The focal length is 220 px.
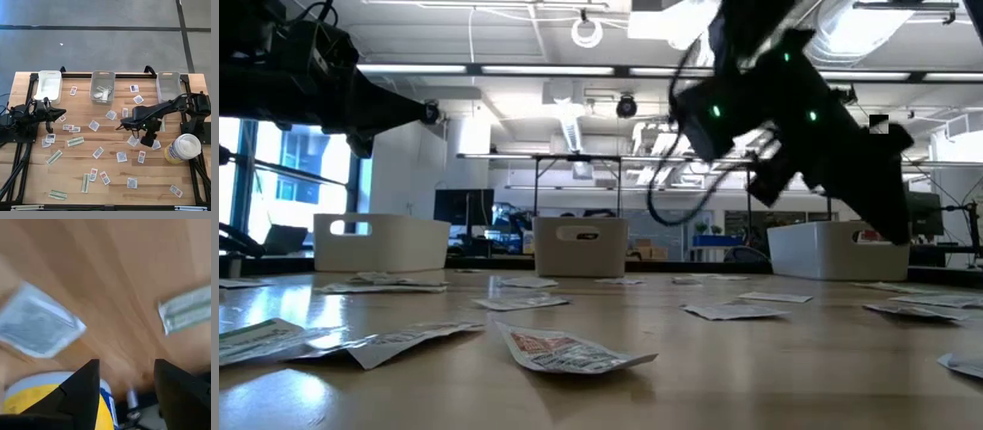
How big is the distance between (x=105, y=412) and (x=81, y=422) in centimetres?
13.1

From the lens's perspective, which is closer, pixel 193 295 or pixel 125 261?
pixel 125 261

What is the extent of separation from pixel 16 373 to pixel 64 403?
0.153 meters

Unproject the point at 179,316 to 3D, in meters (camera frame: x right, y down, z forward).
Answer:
(0.059, -0.006, 0.171)

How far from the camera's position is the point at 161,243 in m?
0.118

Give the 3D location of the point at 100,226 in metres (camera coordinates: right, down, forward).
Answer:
(-0.002, -0.048, 0.106)

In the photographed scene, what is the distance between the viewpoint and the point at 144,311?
0.524ft

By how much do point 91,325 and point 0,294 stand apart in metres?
0.064

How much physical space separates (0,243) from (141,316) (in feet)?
0.338

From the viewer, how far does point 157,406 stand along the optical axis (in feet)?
0.858

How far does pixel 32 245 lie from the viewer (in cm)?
10.9

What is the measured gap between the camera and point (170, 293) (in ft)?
0.490

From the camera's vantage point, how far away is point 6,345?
0.164 metres

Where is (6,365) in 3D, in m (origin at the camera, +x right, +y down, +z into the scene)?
(-0.085, 0.035, 0.185)

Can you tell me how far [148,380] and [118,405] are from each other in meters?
0.062

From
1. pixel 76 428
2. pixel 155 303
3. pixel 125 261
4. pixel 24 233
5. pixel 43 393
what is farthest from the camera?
pixel 43 393

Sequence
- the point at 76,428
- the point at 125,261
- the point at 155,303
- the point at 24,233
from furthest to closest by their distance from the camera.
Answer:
the point at 155,303 > the point at 125,261 > the point at 24,233 > the point at 76,428

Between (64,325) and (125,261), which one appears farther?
(64,325)

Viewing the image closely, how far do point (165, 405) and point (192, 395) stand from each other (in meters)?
0.025

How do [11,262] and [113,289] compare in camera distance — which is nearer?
[11,262]

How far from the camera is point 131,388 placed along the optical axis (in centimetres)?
26.8

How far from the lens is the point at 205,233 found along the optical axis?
11.8cm

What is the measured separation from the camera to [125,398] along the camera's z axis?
29.7cm
